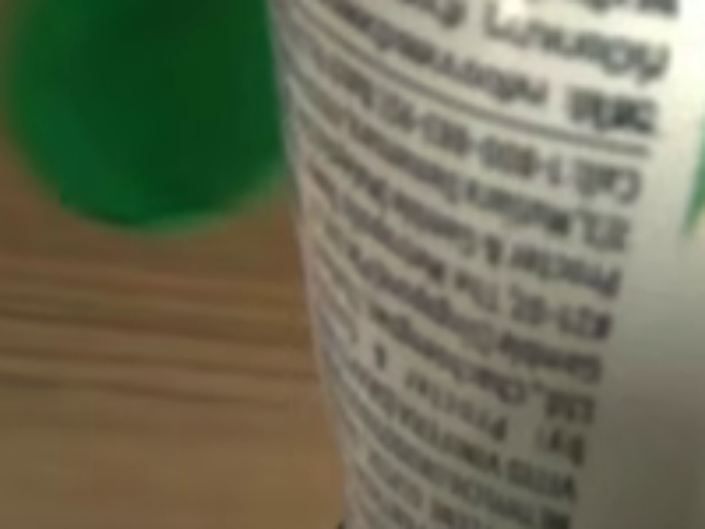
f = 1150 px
Operator: What's the spatial distance between point (135, 354) and point (491, 463) (centimetres)? Digits only.
Robot: 28
Operator: How much more distant than point (107, 5) is point (202, 432) (centimetres)? Digits only.
Robot: 10
Operator: Find the distance between point (142, 269) and point (107, 5). Give it in centimetres. Digits only.
Robot: 11
Operator: distance from camera to point (93, 245) (centimetres)? Digits only.
Robot: 33
Operator: Which object lies further away from the lens, point (269, 230) or point (491, 463)?
Robot: point (269, 230)
Operator: the depth at point (135, 354) (centimetres)? Digits only.
Robot: 34
Operator: What's the depth of point (142, 269) in this frame (centimetres)? Digits only.
Robot: 33
